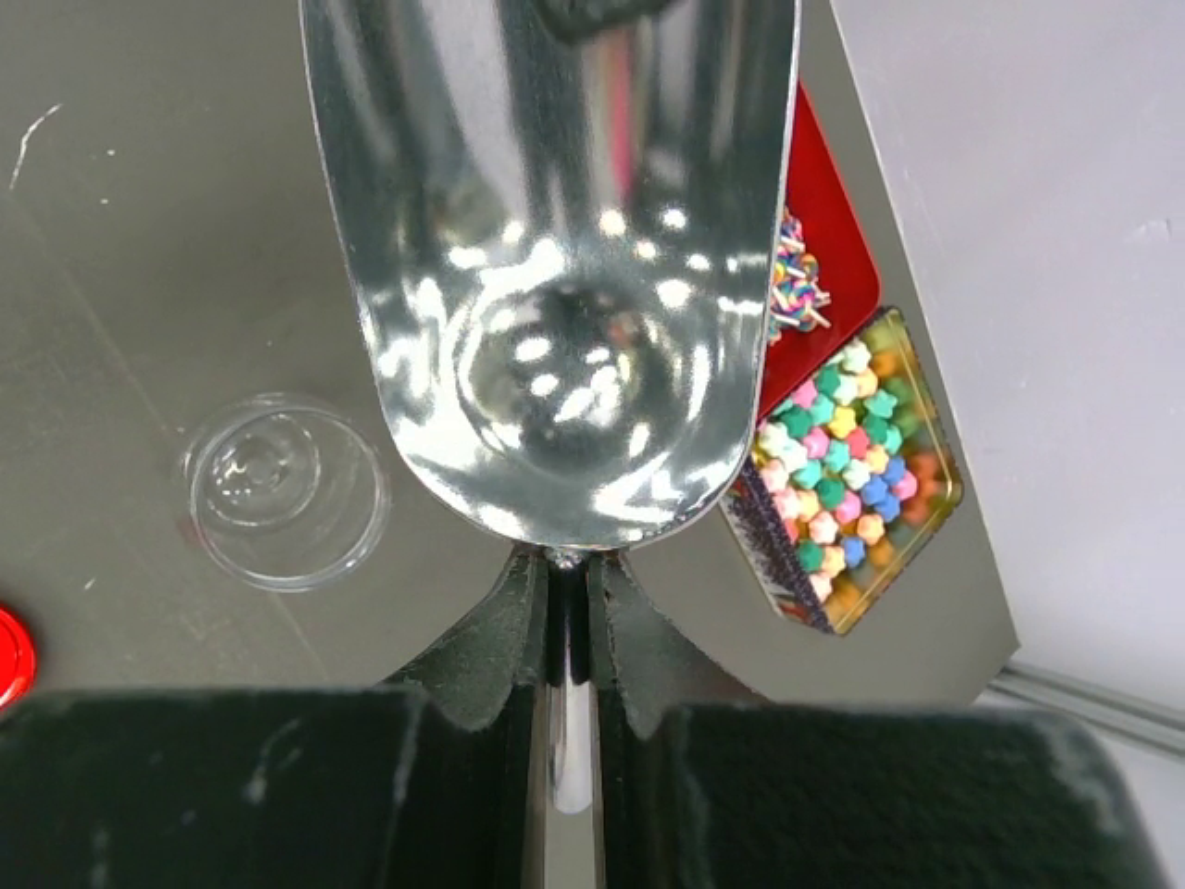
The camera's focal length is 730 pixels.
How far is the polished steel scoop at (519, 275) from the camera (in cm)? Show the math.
Real span ≈ 6.3 cm
Opposite edges: (350, 275), (769, 275)
Span in pixels = 769 - 350 = 419 px
Distance from the camera = focal length * real span / span in pixels = 730 * 6.3 / 419 = 11.0 cm
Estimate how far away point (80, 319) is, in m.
0.309
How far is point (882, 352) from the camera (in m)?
0.543
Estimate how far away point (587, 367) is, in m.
0.114
